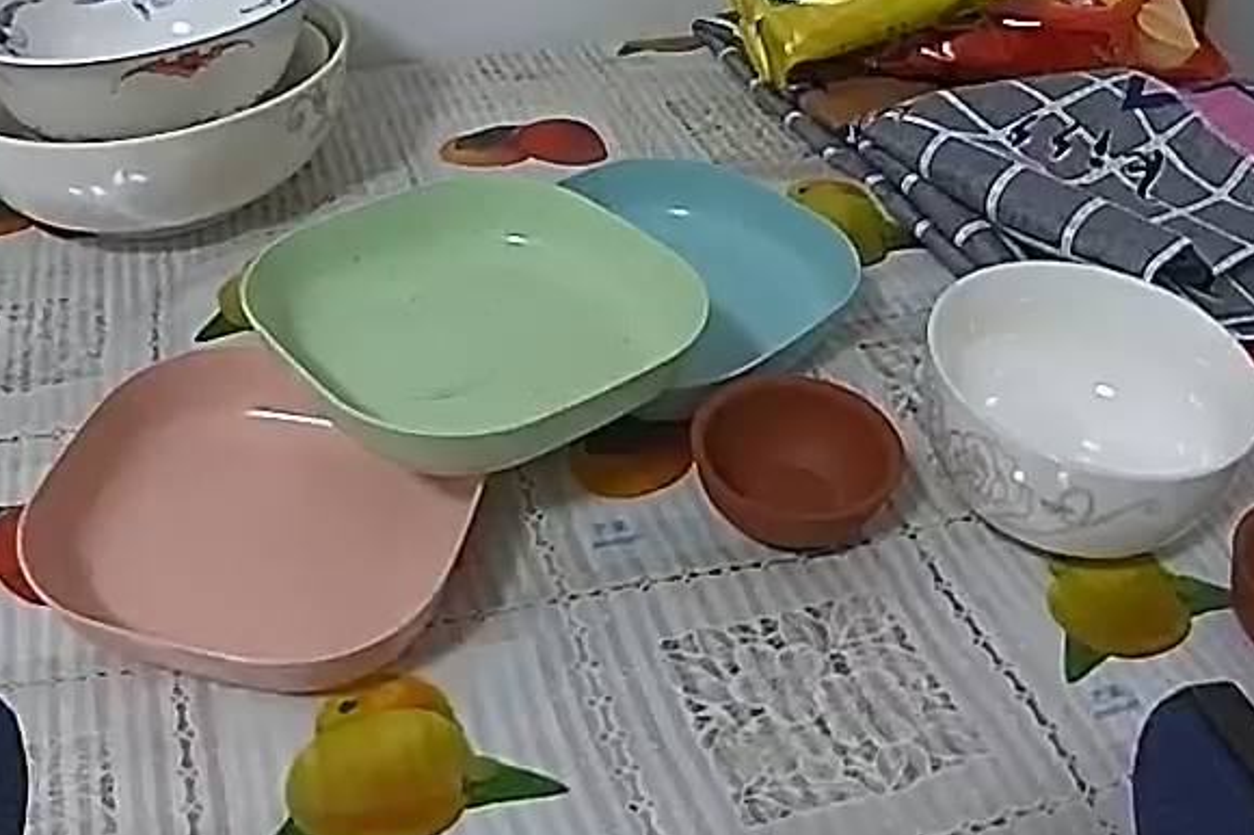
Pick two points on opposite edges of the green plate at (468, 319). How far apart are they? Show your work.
Real span: about 13.5 cm
Edge pixels: (306, 385), (657, 244)
Span in pixels = sqrt((657 - 306)^2 + (385 - 244)^2) = 378 px
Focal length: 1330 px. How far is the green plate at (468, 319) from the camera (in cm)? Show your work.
Distance = focal length * real span / span in pixels = 1330 * 13.5 / 378 = 47.5 cm
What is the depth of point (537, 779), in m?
0.358
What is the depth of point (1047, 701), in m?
0.377
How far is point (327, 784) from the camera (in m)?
0.354
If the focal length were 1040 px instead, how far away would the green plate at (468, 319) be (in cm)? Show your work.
Distance = focal length * real span / span in pixels = 1040 * 13.5 / 378 = 37.1 cm
